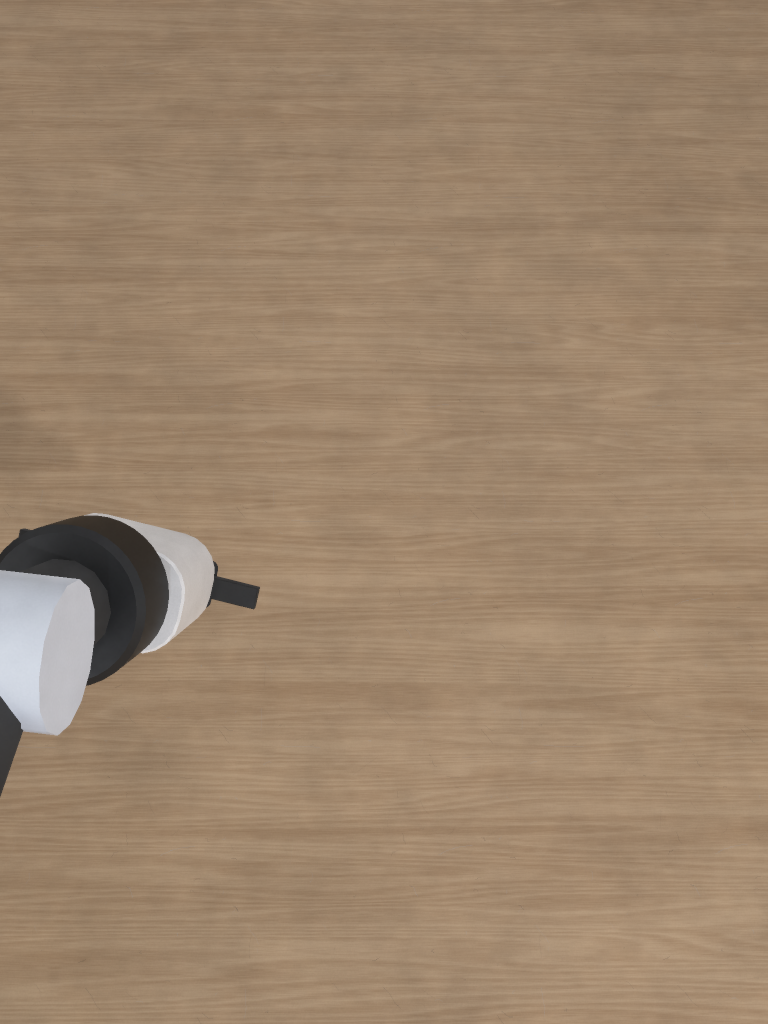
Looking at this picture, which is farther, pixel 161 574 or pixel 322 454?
pixel 322 454

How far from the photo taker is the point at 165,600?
1.531 feet

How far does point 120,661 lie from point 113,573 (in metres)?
0.037

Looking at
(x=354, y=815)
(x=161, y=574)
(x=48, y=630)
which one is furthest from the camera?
(x=354, y=815)

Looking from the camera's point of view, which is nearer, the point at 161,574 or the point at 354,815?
the point at 161,574

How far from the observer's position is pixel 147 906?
64.2cm

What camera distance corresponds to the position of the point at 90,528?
0.438 m

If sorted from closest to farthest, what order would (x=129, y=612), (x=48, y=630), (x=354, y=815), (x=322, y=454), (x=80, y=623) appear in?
(x=48, y=630) → (x=80, y=623) → (x=129, y=612) → (x=354, y=815) → (x=322, y=454)

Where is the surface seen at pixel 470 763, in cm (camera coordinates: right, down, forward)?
(5.6, 16.2, 69.1)

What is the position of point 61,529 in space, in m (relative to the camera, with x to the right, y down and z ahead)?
(-0.131, 0.007, 0.434)

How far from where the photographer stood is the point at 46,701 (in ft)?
1.143

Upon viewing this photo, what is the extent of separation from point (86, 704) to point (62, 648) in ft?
1.217

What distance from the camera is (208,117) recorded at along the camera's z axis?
102.1cm

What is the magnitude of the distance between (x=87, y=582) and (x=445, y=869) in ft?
1.114

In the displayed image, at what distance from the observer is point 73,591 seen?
1.191 feet

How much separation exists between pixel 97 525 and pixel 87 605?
0.245 feet

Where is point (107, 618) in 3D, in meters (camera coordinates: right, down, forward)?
(-0.112, 0.043, 0.433)

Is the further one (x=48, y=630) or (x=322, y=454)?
(x=322, y=454)

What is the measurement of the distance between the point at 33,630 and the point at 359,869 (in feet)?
1.228

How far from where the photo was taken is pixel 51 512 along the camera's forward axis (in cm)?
78.7

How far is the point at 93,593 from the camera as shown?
0.421m

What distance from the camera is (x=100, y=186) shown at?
96.9 cm

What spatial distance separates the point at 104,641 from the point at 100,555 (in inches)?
1.39
